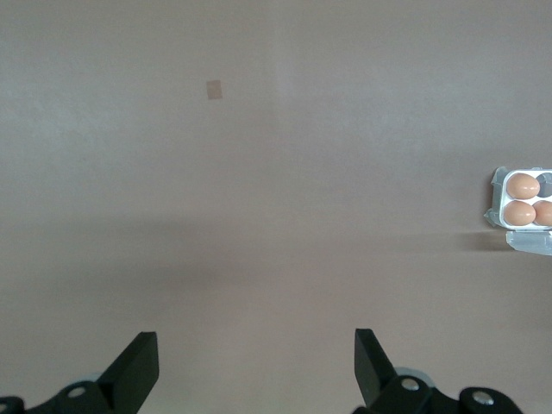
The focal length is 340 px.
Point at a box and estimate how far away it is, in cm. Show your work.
Position in the image: (523, 205)
Edges: (518, 170), (518, 249)
Span in pixels = 249 - 170 = 79 px
Actual span ≈ 12.9 cm
Depth = focal length · actual span / span in pixels = 340 · 12.9 / 79 = 55.5 cm
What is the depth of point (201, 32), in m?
0.537
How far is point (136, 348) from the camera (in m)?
0.137
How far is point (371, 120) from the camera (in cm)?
56.0
